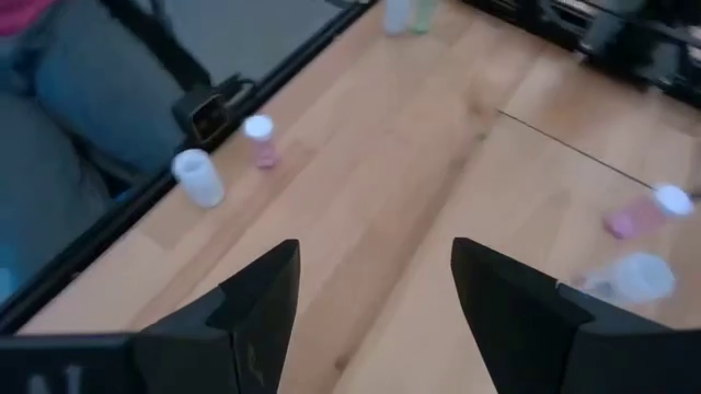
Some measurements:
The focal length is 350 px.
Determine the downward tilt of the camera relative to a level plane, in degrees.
~62 deg
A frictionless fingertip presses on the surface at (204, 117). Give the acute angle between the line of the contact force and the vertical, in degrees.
~82 deg
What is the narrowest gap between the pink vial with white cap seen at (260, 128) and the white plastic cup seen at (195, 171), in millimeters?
~40 mm
